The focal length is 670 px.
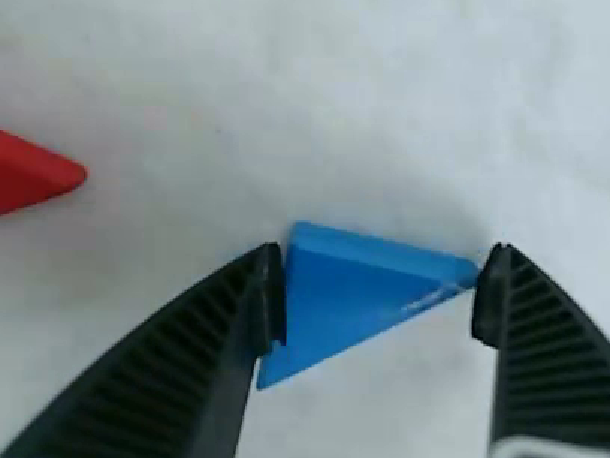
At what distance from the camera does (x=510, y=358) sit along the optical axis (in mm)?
96

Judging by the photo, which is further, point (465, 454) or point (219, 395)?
point (465, 454)

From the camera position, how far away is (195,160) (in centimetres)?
12.1

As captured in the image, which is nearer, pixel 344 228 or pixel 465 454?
pixel 344 228

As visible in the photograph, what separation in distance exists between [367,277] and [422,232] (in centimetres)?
1.3

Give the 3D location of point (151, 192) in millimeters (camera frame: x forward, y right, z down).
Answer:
(125, -28, -7)

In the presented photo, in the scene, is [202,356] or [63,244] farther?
[63,244]

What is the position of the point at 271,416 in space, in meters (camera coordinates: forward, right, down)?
(0.149, -0.007, 0.040)

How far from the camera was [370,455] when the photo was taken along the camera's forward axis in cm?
15.2

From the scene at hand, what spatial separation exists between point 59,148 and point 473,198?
2.96 inches

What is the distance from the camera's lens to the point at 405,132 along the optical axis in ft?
0.377

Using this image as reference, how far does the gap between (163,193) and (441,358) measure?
0.064 metres

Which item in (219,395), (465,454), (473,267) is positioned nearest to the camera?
(219,395)

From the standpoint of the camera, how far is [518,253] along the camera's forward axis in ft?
0.382

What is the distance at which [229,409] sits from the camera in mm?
107

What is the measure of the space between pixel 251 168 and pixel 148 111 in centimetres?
2.0

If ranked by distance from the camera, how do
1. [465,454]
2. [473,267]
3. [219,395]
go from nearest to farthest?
[219,395] → [473,267] → [465,454]

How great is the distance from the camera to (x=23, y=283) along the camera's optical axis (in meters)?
0.137

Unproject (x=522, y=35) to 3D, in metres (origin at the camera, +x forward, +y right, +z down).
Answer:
(0.105, 0.035, -0.031)

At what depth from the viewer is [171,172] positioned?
123mm

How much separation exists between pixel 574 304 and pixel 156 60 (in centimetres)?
7.8

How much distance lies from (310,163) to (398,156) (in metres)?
0.016

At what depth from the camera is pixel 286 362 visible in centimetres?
13.3
